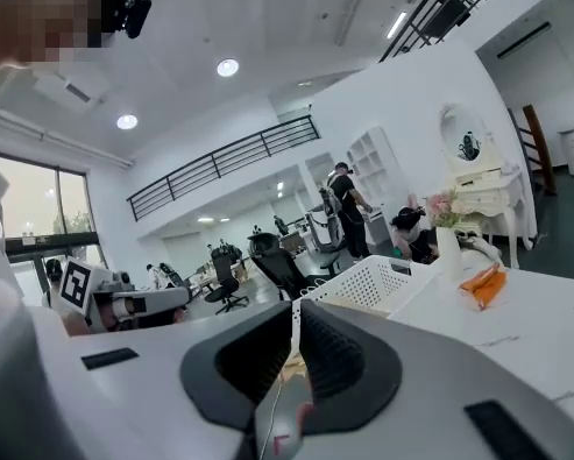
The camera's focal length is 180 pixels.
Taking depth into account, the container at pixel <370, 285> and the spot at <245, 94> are 5.65 m apart.
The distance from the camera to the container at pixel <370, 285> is 0.53 m.
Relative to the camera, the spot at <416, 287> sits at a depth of 0.37 m.
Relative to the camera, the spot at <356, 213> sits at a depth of 2.30 m.
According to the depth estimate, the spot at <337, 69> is 3.99 m from the camera.
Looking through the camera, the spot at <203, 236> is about 5.72 m away.
